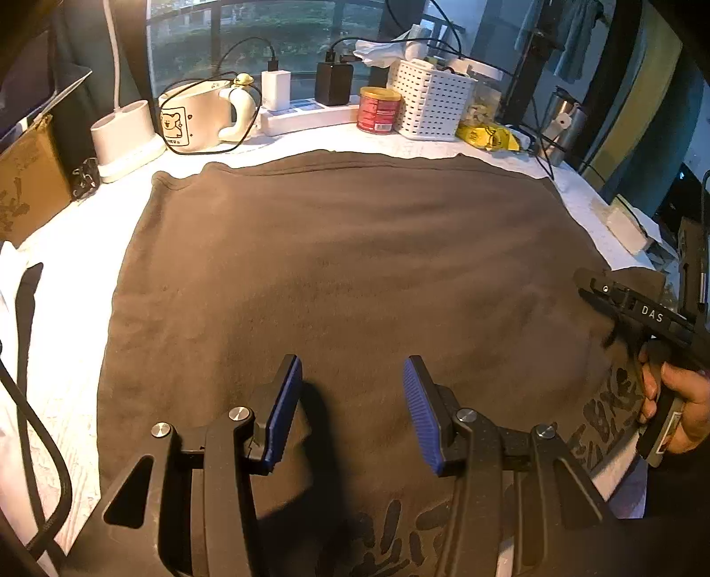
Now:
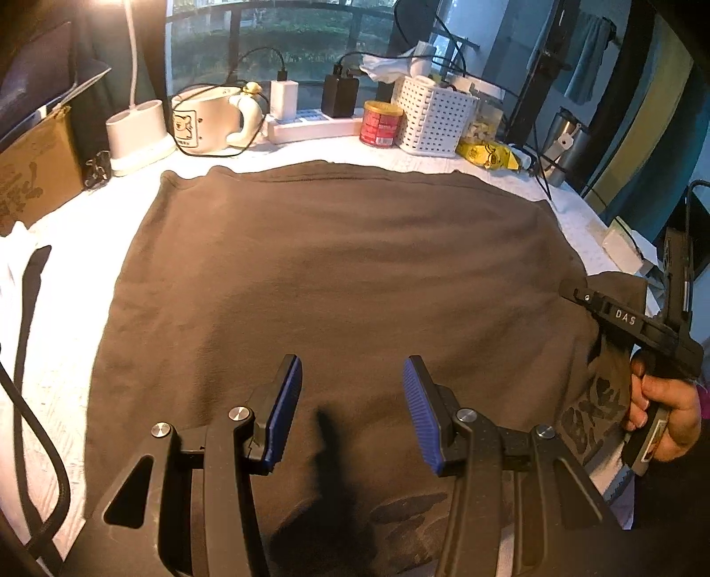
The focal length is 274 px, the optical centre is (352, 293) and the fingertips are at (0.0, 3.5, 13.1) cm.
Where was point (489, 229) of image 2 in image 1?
[501, 212]
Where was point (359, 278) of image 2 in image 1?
[375, 272]
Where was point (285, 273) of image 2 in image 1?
[295, 270]
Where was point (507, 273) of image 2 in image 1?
[523, 257]
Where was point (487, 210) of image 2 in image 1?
[496, 193]
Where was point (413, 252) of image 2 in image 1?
[426, 241]
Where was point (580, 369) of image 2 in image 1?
[597, 359]
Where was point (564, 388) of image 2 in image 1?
[583, 378]
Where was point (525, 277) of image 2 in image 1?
[540, 261]
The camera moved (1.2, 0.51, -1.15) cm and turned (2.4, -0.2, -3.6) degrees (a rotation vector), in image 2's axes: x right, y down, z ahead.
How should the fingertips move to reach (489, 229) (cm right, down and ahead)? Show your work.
In image 1: (501, 212)
Lens distortion: too large to triangulate
Depth ≈ 26.1 cm
Right of the camera ≈ 14.6 cm
Down from the camera ≈ -6.9 cm
From the fingertips = (right, down, depth) − fingertips = (14.6, -6.9, 26.1) − (0.0, 3.5, 13.1) = (14.6, -10.4, 13.0) cm
Between the fingers? no
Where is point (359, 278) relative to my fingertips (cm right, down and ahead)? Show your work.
In image 1: (375, 272)
Lens distortion: small
With the camera's turn undone = (375, 272) rotated by (-2.4, 0.2, 3.6) degrees = (377, 285)
Disparity in x = 377 − 359 = 18 px
Pixels from centre = 377 − 352 = 25 px
Depth = (focal length × move right − pixels from centre × move ahead) / disparity = (274 × 1.2 − 25 × (-1.15)) / 18 = (328.8 − (-28.75)) / 18 = 357.55 / 18 = 19.9 cm
Right of the camera = (x − centre x) × depth / focal length = (359 − 352) × 19.9 / 274 = 0.5 cm
Down from the camera = (y − centre y) × depth / focal length = (278 − 293) × 19.9 / 274 = -1.1 cm
From the fingertips = (right, down, depth) − fingertips = (0.5, -1.1, 19.9) − (0.0, 3.5, 13.1) = (0.5, -4.6, 6.8) cm
Between the fingers? no
